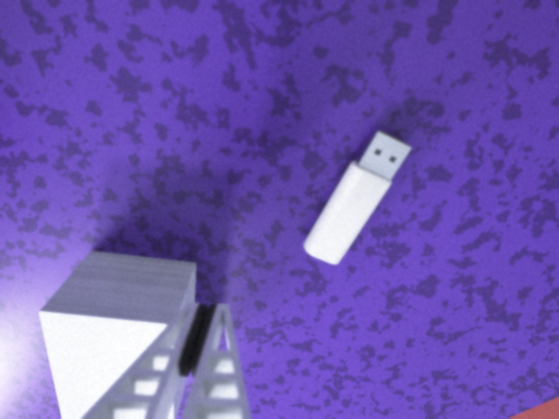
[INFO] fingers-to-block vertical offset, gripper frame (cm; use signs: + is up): -0.7
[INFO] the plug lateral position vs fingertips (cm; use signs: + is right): 4.3
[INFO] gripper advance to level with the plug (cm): 2.6
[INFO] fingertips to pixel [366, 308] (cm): 7.2
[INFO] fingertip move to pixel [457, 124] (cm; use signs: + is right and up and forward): (7.4, 4.5, 3.6)
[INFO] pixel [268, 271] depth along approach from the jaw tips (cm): 3.5
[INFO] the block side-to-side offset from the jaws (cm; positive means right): -3.0
